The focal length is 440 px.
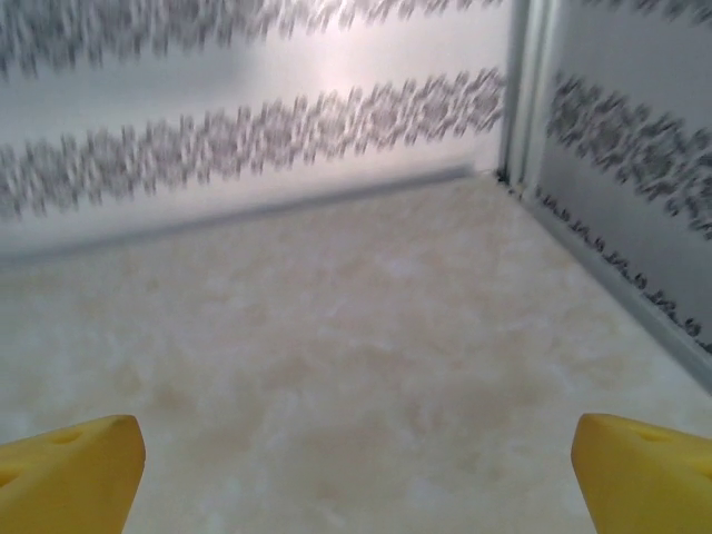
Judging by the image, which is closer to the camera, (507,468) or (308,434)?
(507,468)

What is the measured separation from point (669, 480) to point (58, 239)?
575mm

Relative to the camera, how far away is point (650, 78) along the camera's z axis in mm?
345

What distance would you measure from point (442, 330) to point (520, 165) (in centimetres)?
29.4

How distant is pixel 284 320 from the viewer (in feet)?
1.15

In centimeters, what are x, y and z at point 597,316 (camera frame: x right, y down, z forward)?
(17.9, 3.3, 32.1)

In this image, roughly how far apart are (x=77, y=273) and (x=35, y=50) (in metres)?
0.20

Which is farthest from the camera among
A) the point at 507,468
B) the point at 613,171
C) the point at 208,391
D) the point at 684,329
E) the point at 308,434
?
the point at 613,171

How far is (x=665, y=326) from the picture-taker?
363 millimetres

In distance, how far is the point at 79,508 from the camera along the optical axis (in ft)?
0.24

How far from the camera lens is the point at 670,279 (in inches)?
14.19

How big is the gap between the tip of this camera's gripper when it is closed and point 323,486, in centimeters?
17.5

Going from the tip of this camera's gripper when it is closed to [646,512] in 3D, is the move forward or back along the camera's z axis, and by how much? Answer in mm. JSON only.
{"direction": "back", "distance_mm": 21}

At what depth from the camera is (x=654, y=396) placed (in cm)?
26.7

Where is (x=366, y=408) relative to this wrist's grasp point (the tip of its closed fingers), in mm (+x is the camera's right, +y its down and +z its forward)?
(6, 53, 188)

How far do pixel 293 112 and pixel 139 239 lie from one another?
0.23m

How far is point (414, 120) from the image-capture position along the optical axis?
496 millimetres

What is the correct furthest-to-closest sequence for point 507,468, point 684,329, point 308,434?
point 684,329
point 308,434
point 507,468

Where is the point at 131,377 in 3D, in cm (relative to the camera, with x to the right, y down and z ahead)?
(-16.5, 7.8, 32.0)

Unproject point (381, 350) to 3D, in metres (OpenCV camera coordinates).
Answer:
(0.018, 0.057, 0.318)

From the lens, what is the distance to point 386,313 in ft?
1.14

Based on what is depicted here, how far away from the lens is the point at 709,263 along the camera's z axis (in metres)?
0.33

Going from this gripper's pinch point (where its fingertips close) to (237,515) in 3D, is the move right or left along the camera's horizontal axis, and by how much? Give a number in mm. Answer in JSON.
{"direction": "left", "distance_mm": 65}

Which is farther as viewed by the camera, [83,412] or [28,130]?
[28,130]

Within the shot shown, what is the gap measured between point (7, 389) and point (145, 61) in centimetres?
30.6

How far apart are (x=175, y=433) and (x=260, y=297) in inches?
5.14
